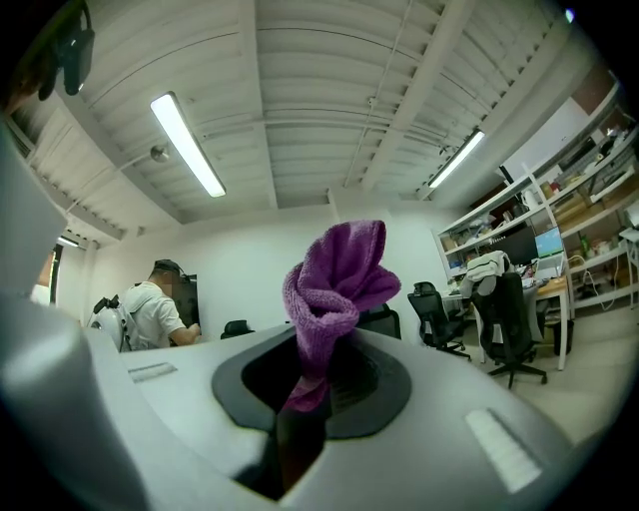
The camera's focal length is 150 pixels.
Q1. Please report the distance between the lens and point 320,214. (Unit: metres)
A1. 2.26 m

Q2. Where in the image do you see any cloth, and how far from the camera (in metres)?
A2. 334,279, 0.10 m

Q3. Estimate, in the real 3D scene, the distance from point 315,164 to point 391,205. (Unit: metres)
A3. 1.52 m

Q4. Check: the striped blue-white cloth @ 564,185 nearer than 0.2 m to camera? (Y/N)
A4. striped blue-white cloth not visible

